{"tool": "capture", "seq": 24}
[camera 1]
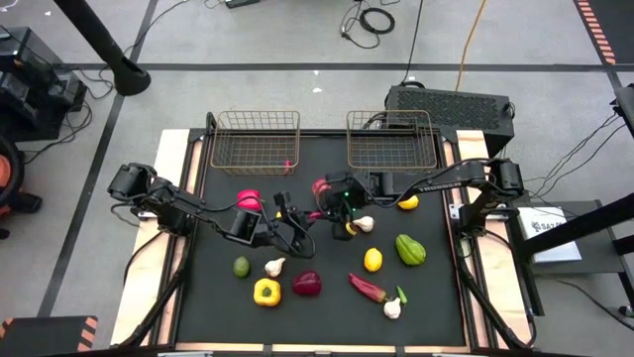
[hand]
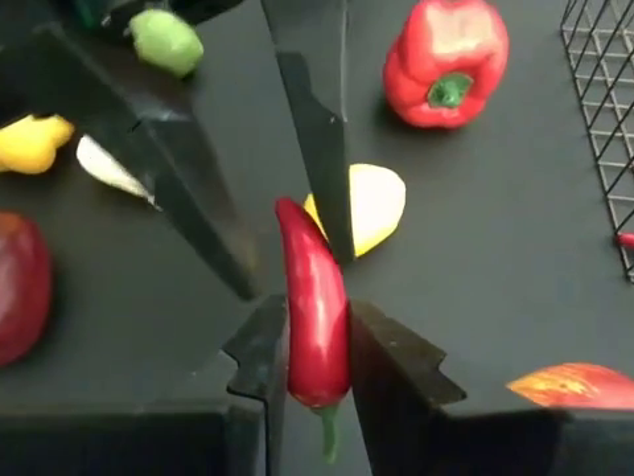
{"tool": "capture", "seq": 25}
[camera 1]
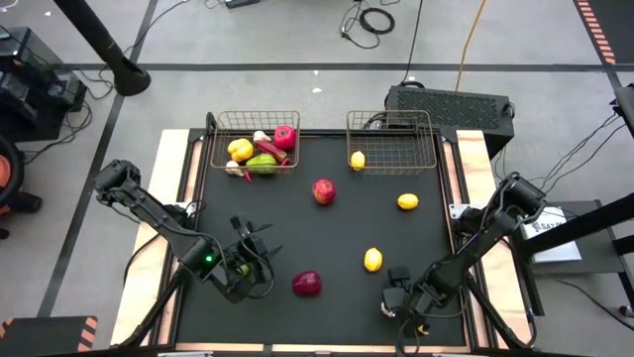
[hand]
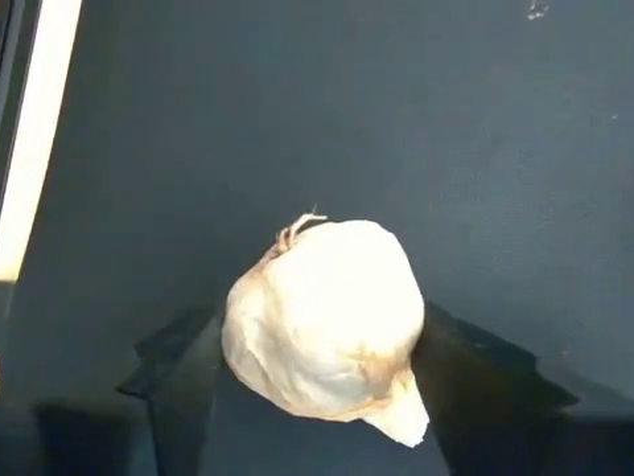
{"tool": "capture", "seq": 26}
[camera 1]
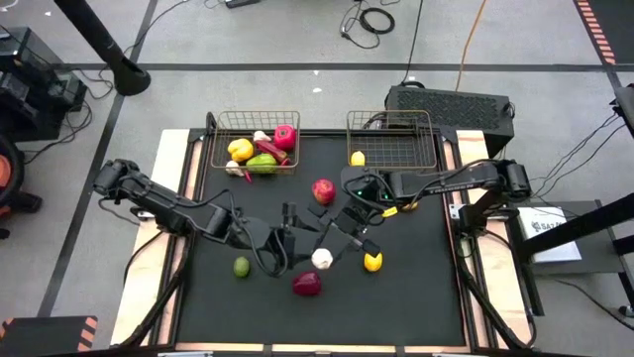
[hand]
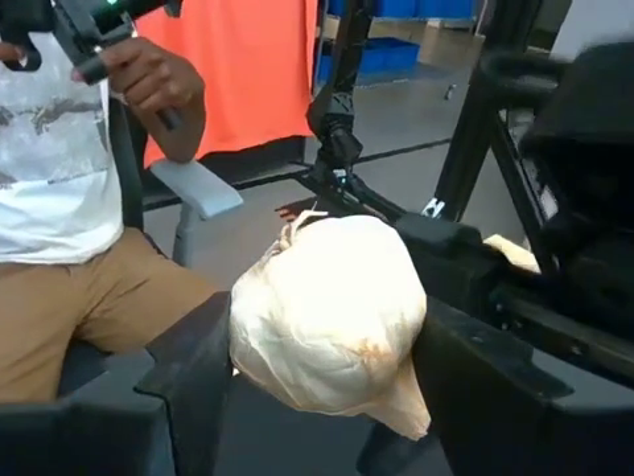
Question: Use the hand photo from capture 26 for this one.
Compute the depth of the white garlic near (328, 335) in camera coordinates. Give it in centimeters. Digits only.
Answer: 8.6

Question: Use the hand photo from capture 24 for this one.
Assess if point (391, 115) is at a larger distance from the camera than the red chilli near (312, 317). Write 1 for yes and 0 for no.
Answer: 1

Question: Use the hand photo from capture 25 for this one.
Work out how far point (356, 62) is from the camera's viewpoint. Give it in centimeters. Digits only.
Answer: 13.8

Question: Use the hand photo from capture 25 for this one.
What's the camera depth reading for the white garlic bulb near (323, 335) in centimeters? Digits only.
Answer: 8.4

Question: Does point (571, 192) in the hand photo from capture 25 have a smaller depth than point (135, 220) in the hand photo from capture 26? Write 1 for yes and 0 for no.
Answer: 1

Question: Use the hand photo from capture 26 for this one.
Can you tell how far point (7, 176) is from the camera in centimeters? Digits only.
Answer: 62.8

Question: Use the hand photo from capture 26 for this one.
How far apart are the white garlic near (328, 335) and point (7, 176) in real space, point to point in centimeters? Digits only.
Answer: 73.6

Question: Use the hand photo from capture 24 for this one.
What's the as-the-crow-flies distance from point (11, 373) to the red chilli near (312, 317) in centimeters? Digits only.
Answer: 22.4

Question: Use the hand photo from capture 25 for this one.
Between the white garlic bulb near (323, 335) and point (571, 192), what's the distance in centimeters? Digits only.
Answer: 9.2

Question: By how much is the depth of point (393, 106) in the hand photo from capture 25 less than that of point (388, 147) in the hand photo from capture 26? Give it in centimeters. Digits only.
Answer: 343.9

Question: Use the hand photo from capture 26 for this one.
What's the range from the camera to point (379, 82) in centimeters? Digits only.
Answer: 487.1

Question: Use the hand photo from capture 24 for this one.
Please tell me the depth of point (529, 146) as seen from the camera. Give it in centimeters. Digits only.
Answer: 32.5

